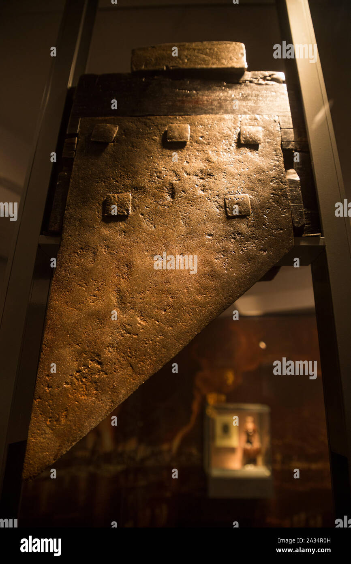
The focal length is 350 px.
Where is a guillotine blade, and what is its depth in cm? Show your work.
Position in the image: (150, 255)
Edge pixels: (23, 472), (237, 117)
Apparent size = √((237 − 23)² + (472 − 117)²) = 415 px
True size ≈ 54.0 cm
Distance from the camera = focal length × true size ÷ apparent size = 350 × 54.0 ÷ 415 = 45.5 cm
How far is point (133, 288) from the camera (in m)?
0.443
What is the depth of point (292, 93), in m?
0.551
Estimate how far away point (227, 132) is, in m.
0.510
